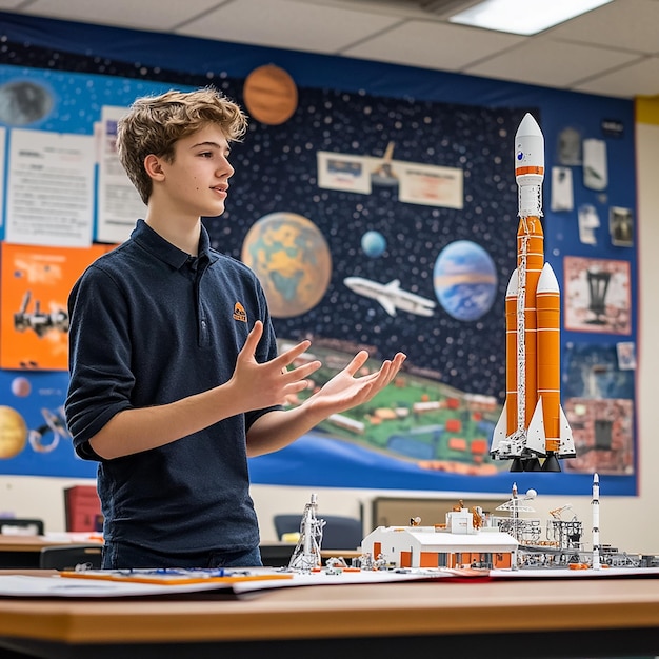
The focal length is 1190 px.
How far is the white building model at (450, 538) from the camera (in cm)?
220.1
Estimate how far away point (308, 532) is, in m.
2.096
